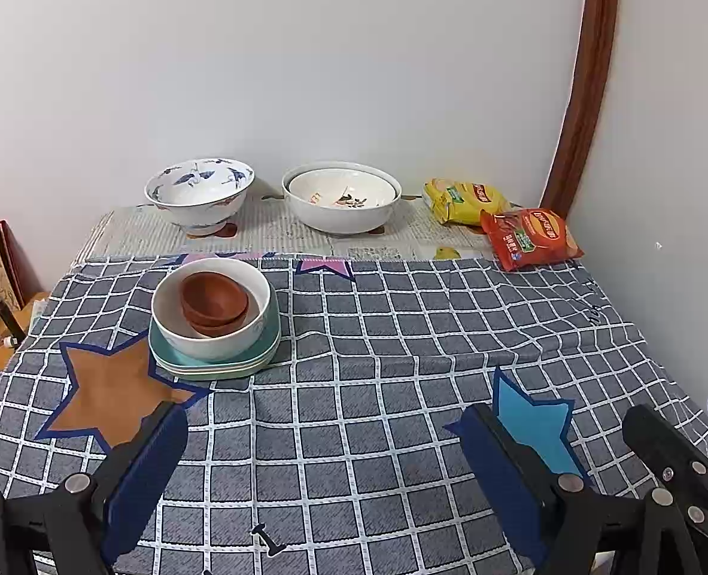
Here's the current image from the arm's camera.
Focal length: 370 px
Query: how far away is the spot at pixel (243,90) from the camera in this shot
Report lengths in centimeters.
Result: 55.1 centimeters
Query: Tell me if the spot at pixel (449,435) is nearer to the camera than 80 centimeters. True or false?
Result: true
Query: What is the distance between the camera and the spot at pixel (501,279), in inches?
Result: 21.1 inches
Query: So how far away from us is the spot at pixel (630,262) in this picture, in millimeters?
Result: 605 millimeters
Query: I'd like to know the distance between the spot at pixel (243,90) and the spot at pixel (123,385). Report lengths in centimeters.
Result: 50.3 centimeters
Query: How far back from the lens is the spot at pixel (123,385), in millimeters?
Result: 314 millimeters
